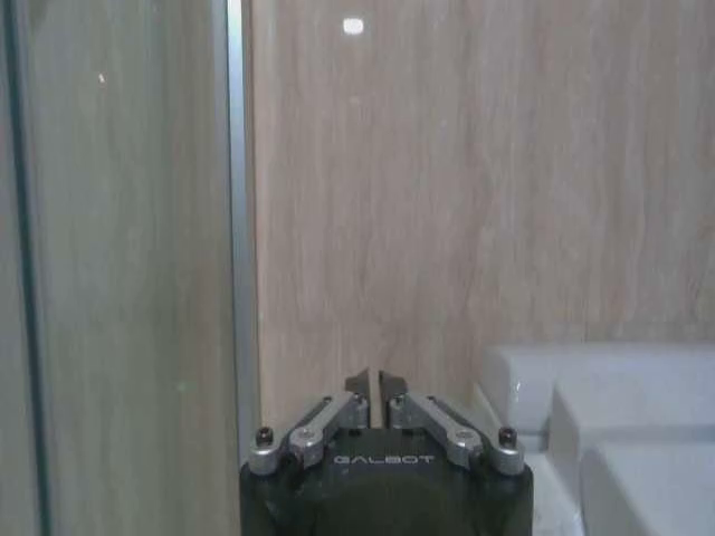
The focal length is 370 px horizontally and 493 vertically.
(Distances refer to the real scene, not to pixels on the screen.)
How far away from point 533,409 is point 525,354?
0.061 metres

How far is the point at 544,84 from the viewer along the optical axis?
605mm

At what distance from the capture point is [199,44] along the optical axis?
1.704 ft

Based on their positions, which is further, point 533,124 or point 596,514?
point 533,124

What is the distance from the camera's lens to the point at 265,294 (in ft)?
1.979

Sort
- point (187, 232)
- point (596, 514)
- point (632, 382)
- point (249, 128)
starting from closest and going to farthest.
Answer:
point (596, 514) < point (632, 382) < point (187, 232) < point (249, 128)

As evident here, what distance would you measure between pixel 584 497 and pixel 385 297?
33.9 centimetres

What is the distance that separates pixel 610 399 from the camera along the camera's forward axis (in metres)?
0.368

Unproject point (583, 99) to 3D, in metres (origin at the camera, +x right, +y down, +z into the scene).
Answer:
(0.375, -0.218, 0.608)

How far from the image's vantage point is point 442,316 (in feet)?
1.997

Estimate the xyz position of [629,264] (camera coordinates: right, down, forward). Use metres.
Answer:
(0.459, -0.011, 0.616)

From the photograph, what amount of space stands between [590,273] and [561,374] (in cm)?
22.6

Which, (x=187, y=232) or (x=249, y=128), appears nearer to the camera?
(x=187, y=232)

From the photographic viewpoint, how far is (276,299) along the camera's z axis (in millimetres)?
604

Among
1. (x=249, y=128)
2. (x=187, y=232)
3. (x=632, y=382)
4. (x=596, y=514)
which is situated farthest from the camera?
(x=249, y=128)

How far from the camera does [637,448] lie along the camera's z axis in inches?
12.11

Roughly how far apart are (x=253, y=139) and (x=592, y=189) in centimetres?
57.6

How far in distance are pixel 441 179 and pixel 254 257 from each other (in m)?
0.327

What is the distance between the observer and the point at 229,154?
1.872ft

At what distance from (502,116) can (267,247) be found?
424 mm

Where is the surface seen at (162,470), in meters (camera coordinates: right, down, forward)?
(-0.261, 0.196, 0.476)

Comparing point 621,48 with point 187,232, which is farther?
point 621,48

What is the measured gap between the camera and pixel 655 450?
11.80 inches
